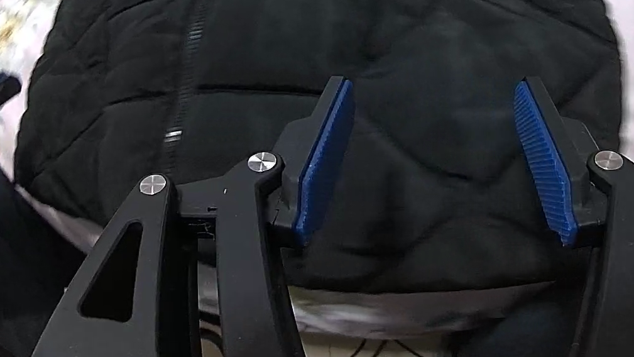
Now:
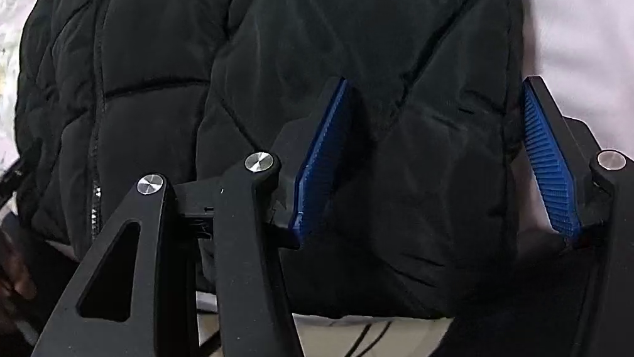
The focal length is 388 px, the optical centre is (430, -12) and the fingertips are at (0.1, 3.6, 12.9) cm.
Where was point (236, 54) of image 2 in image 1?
[389, 80]
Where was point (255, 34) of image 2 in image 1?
[418, 64]
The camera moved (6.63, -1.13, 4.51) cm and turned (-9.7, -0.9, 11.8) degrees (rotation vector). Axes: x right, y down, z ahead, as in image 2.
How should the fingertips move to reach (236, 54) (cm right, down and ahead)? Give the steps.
Match in image 1: (389, 80)
Lens distortion: too large to triangulate
Estimated depth ≈ 13.8 cm
Right of the camera ≈ -7.7 cm
Down from the camera ≈ 2.6 cm
Offset = (right, down, depth) - fingertips = (-7.7, 2.6, 13.8) - (0.1, 3.6, 12.9) = (-7.8, -1.0, 0.9) cm
If I closed now, would that point be between the fingertips? no
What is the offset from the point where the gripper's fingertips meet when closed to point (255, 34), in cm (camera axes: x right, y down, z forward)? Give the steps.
Match in image 1: (418, 64)
Lens distortion: too large to triangulate
Estimated depth ≈ 13.5 cm
Right of the camera ≈ -6.6 cm
Down from the camera ≈ 1.7 cm
Offset = (right, down, depth) - fingertips = (-6.6, 1.7, 13.5) - (0.1, 3.6, 12.9) = (-6.7, -1.9, 0.6) cm
If I closed now, would that point be between the fingertips? no
